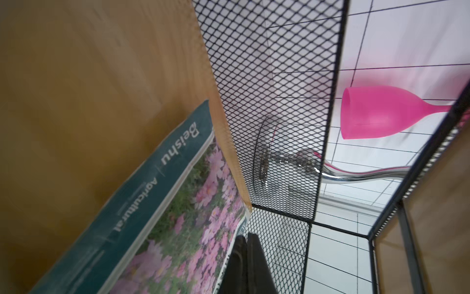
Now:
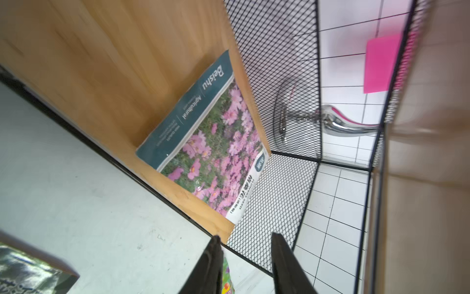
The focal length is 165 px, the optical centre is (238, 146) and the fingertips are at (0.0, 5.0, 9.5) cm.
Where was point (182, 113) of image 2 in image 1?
[115, 221]
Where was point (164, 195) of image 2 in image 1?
out of view
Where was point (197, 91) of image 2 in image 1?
[149, 173]
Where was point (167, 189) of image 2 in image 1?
out of view
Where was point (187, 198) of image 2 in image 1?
out of view
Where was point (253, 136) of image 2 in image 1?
[235, 205]
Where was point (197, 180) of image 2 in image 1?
out of view
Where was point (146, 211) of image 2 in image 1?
out of view
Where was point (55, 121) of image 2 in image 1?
out of view
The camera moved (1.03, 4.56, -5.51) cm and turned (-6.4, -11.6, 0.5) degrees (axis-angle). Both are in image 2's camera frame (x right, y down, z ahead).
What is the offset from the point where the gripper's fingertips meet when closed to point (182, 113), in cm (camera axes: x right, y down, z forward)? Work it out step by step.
Same point in image 1: (115, 221)
Lens distortion: small
With the camera's turn undone = (115, 221) rotated by (6.4, 11.6, -0.5) degrees = (165, 194)
Shift in y = 194 - 113 = 81 px
Pixels from centre = 194 - 146 = 48 px
Depth = (focal length * move down - pixels from centre * move ahead) / shift = (165 * 4.56 - 48 * (-5.51)) / 81 = (752.4 - (-264.48)) / 81 = 1016.88 / 81 = 12.6 cm
Right of the camera = (x - centre x) * depth / focal length = (182 - 238) * 12.6 / 165 = -4.3 cm
Down from the camera = (y - centre y) * depth / focal length = (113 - 146) * 12.6 / 165 = -2.5 cm
From the fingertips = (right, down, depth) - fingertips = (-4.3, -2.5, 12.6) - (0.0, 5.0, 9.5) = (-4.3, -7.5, 3.1) cm
Between the fingers? no
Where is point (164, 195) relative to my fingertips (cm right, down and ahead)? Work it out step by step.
Same point in image 1: out of view, so can't triangulate
Depth ≈ 14.2 cm
Right of the camera ≈ -6.4 cm
Down from the camera ≈ 3.9 cm
From the fingertips = (right, down, depth) - fingertips = (-6.4, 3.9, 14.2) - (0.0, 5.0, 9.5) = (-6.4, -1.1, 4.7) cm
Between the fingers? no
